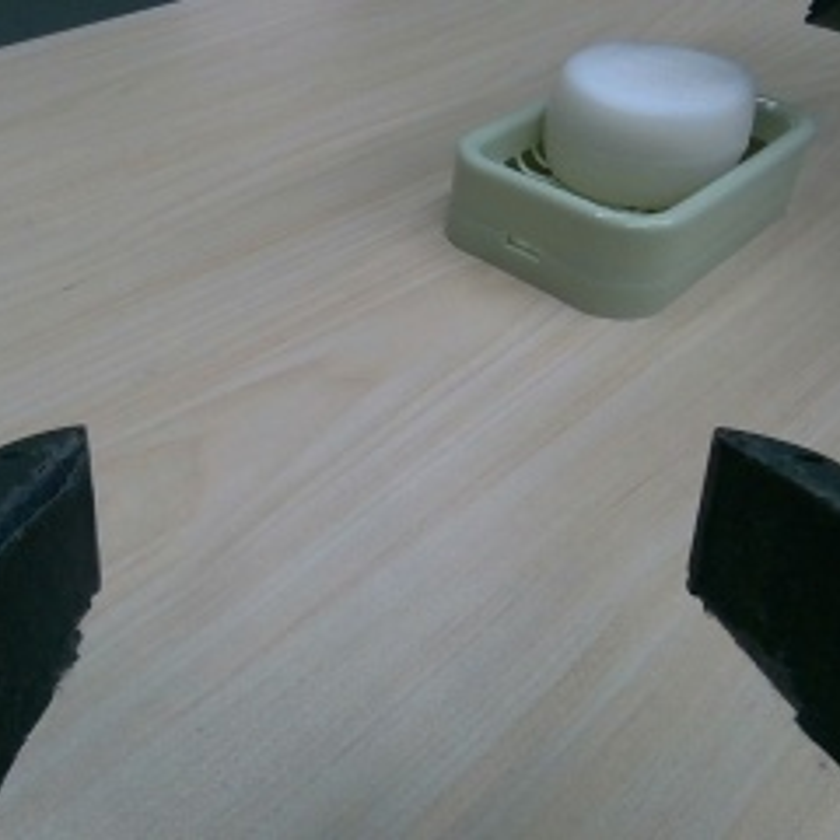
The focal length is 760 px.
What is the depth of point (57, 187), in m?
0.316
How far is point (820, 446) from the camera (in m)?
0.210
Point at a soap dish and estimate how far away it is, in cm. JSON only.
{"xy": [614, 257], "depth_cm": 23.6}
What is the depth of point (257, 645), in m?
0.172
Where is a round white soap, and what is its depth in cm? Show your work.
Pixel: (652, 106)
Edges: (546, 113), (747, 138)
Apparent size = sqrt((747 - 546)**2 + (138 - 113)**2) = 203 px
Physical size ~ 6.5 cm
Depth = focal length * physical size / apparent size = 760 * 6.5 / 203 = 24.3 cm
